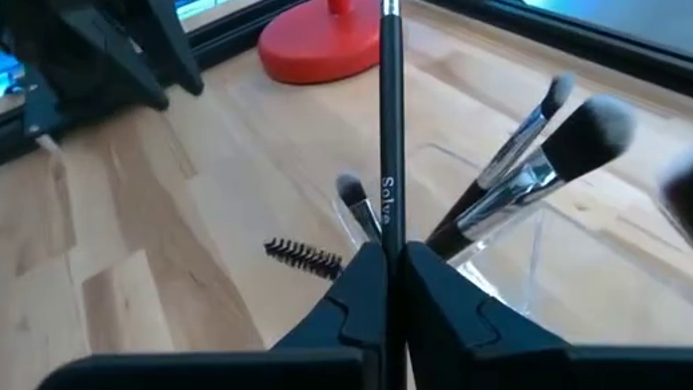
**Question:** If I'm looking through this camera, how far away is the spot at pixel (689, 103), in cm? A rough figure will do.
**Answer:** Somewhere near 29 cm.

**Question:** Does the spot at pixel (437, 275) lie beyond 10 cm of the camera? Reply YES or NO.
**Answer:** NO

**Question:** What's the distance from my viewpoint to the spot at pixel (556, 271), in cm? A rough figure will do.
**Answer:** Around 22 cm.

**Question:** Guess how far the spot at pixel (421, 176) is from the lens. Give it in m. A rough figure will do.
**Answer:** About 0.29 m from the camera.

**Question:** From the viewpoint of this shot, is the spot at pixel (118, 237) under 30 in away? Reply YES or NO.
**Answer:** YES

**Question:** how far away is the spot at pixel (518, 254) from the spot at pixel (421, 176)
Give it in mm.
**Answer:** Around 86 mm, point to point.

